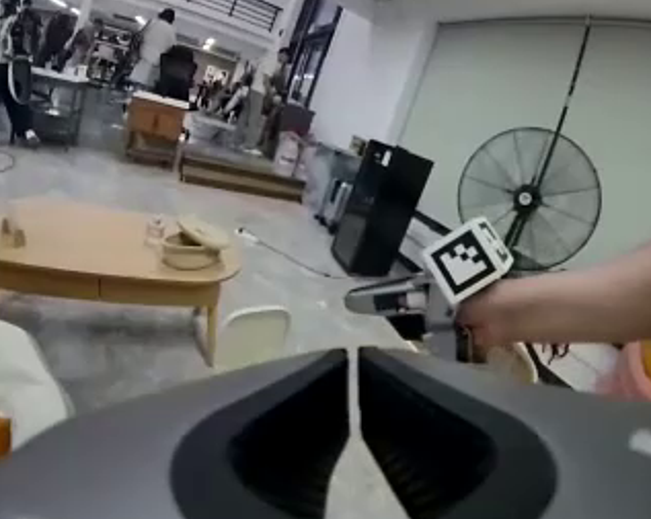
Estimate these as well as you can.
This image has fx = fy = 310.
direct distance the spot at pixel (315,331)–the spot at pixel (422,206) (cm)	200
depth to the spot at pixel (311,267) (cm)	236
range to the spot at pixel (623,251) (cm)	153
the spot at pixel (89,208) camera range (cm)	114
